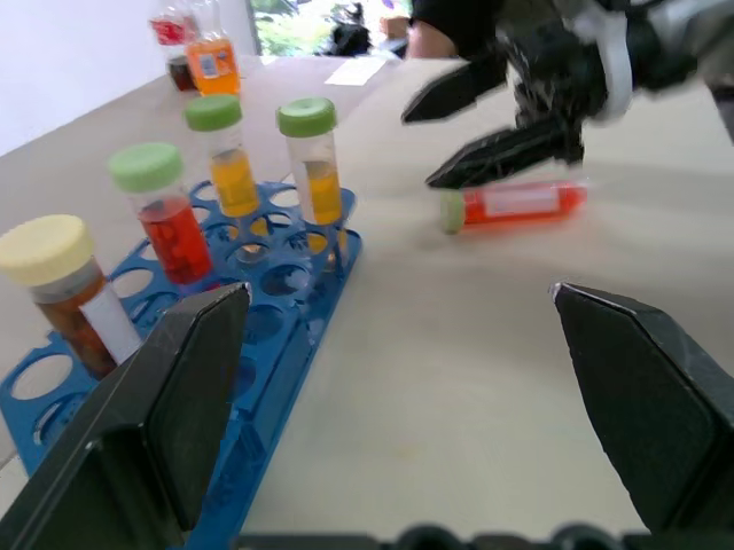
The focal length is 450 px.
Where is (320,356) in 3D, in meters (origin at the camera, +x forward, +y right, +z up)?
(0.286, -0.029, -0.050)

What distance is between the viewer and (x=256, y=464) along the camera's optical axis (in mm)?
223

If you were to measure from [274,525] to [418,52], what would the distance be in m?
0.899

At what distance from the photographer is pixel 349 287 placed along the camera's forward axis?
33.1cm

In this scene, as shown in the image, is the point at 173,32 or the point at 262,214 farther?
the point at 173,32

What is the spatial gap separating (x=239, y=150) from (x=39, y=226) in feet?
0.450

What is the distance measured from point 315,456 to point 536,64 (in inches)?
9.27

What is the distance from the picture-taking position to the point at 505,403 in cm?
24.4

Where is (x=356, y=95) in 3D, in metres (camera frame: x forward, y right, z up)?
(0.636, -0.015, 0.256)

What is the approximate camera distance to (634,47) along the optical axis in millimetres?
233

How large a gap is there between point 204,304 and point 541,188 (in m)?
0.330

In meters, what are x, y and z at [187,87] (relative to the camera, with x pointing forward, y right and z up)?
(0.721, -0.287, 0.305)

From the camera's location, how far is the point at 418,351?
0.280 meters

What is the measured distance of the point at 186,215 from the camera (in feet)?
0.843

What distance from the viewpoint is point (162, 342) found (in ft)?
0.229

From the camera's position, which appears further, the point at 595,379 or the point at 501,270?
the point at 501,270

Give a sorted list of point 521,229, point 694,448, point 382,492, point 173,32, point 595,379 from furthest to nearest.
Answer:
point 173,32 → point 521,229 → point 382,492 → point 595,379 → point 694,448

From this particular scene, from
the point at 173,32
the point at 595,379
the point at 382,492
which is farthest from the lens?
the point at 173,32

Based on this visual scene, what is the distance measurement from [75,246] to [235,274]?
10.2 cm

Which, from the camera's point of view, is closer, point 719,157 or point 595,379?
point 595,379

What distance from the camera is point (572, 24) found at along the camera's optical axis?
0.244m

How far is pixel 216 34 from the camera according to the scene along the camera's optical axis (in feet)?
2.157

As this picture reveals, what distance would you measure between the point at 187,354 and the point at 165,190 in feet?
0.645
